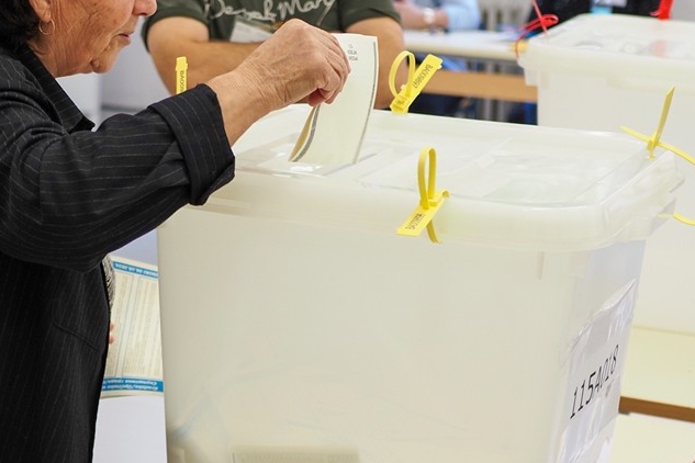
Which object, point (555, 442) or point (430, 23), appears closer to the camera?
point (555, 442)

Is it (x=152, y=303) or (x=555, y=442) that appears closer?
(x=555, y=442)

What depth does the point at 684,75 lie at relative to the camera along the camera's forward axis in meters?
1.72

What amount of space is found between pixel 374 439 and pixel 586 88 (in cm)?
83

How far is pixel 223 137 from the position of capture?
1.00 m

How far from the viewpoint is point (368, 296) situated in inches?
40.7

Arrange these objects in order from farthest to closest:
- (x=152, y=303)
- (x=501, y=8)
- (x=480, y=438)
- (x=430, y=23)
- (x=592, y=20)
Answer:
1. (x=501, y=8)
2. (x=430, y=23)
3. (x=592, y=20)
4. (x=152, y=303)
5. (x=480, y=438)

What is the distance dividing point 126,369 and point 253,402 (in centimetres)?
32

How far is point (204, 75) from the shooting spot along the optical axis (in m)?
2.18

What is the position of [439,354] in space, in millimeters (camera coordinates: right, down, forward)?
(66, 89, 1030)

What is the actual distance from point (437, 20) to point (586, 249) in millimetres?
4324

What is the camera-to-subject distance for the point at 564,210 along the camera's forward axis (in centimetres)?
99

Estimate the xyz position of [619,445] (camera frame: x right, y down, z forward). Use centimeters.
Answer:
(28, 22, 149)

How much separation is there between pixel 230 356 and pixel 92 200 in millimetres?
206

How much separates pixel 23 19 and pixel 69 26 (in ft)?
0.13

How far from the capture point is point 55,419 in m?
1.15

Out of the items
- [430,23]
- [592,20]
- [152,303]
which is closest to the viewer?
[152,303]

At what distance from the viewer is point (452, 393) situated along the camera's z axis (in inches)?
40.8

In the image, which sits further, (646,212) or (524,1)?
(524,1)

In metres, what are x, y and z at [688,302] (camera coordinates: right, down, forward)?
(0.44, 0.09, 1.84)

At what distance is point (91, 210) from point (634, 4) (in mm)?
4535

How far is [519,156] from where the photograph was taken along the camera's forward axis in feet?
4.06

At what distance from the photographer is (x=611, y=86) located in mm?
1759
